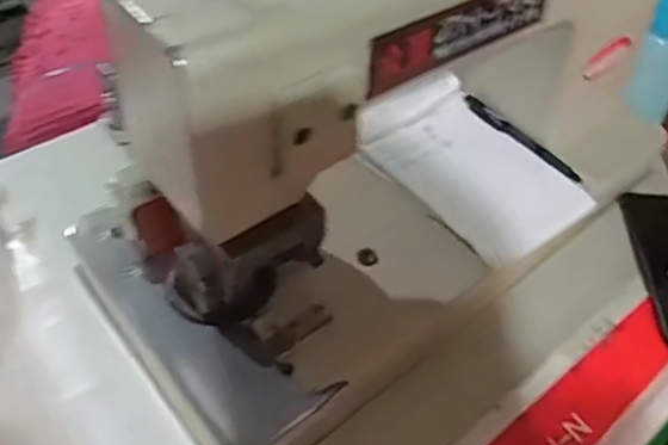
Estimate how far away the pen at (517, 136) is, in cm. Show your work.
Opposite edges: (464, 98), (581, 183)
True size across the view ≈ 13.4 cm
Size in the image = √((581 − 464)² + (183 − 98)²) = 145 px
Focal length ≈ 720 px
Depth = focal length × true size / size in the image = 720 × 13.4 / 145 = 66.5 cm
